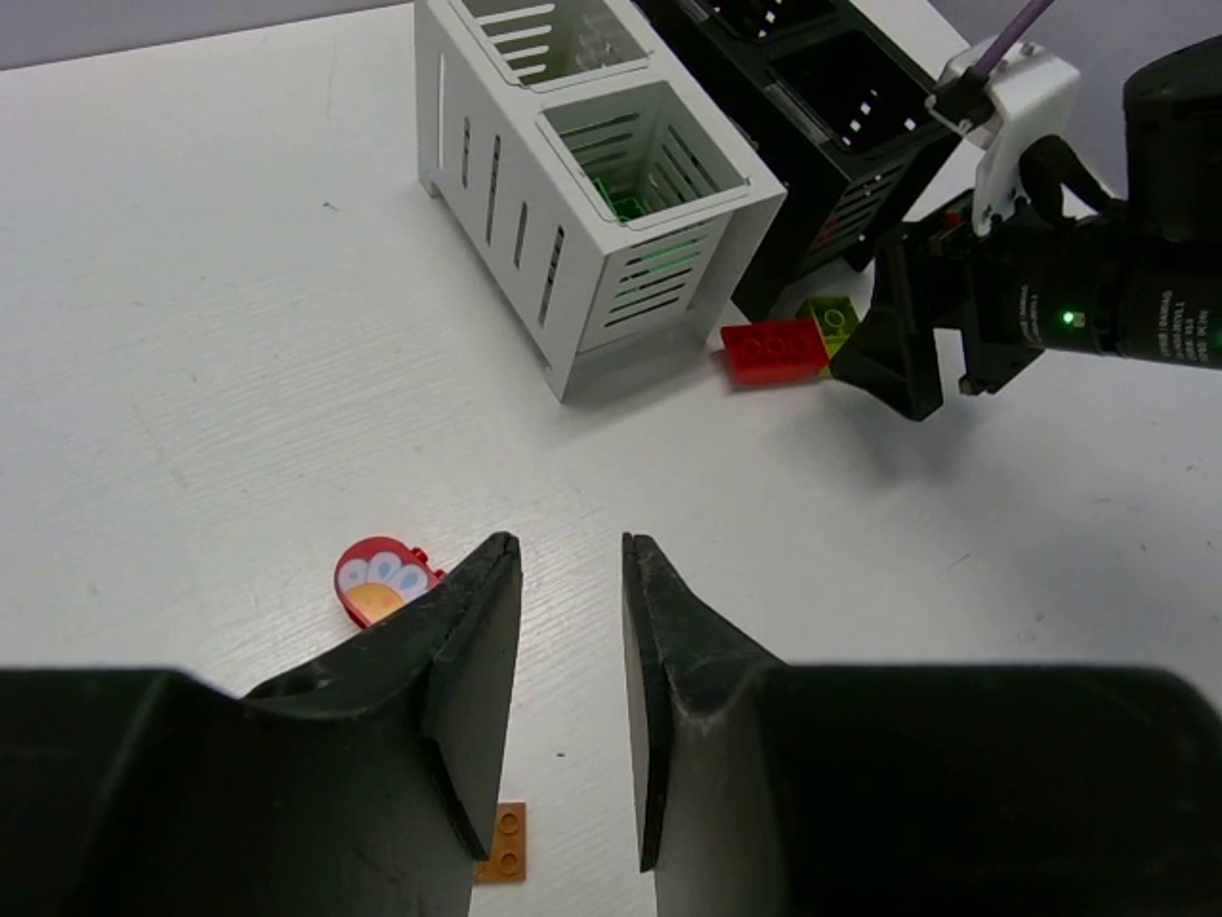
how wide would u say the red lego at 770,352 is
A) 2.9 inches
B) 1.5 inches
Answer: B
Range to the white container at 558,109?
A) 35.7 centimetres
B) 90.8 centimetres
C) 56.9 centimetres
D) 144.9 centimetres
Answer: A
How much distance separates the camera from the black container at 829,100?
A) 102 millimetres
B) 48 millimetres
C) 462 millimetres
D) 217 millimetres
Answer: C
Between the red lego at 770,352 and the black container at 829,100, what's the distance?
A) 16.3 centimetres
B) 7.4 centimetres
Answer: A
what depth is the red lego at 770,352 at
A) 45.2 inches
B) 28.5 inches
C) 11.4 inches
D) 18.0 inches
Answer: D
